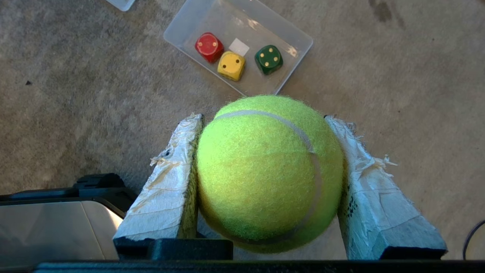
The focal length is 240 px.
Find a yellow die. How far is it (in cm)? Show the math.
Pixel: (231, 61)
Edge pixels: (226, 77), (236, 53)
Size in the image = √((236 − 226)² + (77 − 53)²) = 26 px
True size ≈ 5.5 cm
Depth = focal length × true size / size in the image = 240 × 5.5 / 26 = 50.8 cm
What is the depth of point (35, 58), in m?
0.59
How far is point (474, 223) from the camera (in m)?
0.58
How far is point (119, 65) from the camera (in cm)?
58.4
